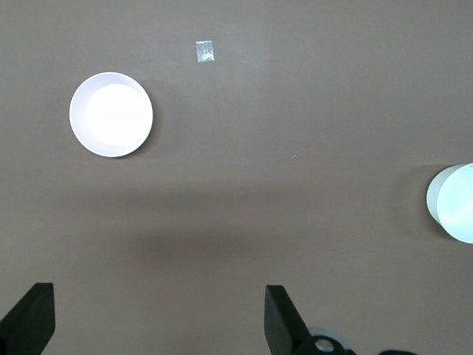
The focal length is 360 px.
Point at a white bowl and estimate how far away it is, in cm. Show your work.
Location: (457, 202)
Opposite edges: (451, 166), (451, 236)
Apparent size = 236 - 166 = 70 px
True size: about 10.0 cm
Distance from the camera = focal length * true size / apparent size = 360 * 10.0 / 70 = 51.4 cm
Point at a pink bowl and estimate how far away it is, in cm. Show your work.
Location: (112, 114)
Opposite edges: (111, 72), (111, 157)
Apparent size = 157 - 72 = 85 px
True size: about 12.7 cm
Distance from the camera = focal length * true size / apparent size = 360 * 12.7 / 85 = 53.8 cm
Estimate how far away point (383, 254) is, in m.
0.561
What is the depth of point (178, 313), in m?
0.586
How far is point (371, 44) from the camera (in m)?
0.522
